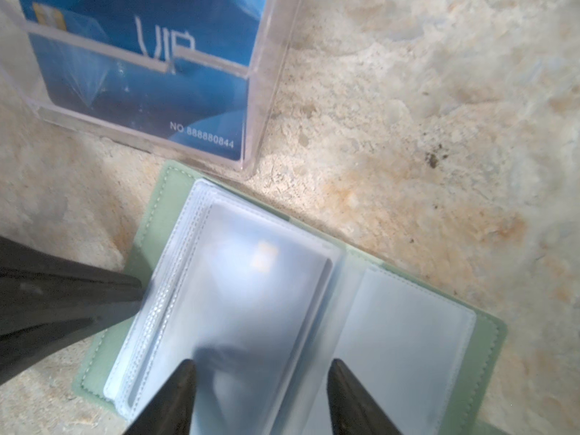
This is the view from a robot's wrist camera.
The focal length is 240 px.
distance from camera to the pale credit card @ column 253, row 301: 9.5 cm
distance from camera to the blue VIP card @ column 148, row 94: 8.8 cm
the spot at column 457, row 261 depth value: 12.1 cm
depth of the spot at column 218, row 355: 9.1 cm
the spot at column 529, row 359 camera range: 12.0 cm
